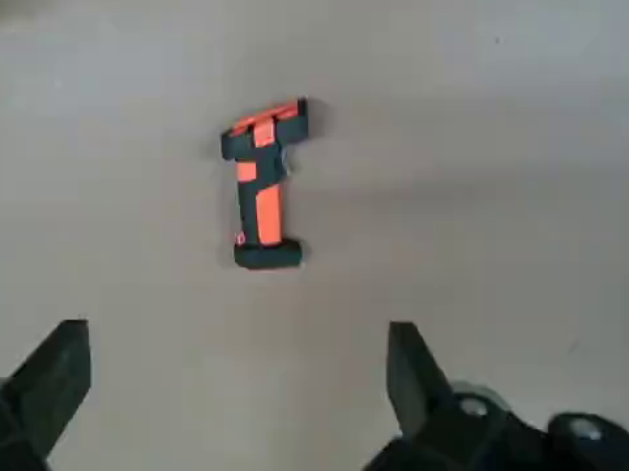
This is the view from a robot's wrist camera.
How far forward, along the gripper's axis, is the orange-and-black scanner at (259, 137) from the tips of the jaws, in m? Estimated 0.399 m.
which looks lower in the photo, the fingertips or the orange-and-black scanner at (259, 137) In the photo, the fingertips appear lower than the orange-and-black scanner at (259, 137).
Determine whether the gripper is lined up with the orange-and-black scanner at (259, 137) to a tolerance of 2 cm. no
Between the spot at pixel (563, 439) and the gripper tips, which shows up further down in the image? In the image, the spot at pixel (563, 439) appears further down.
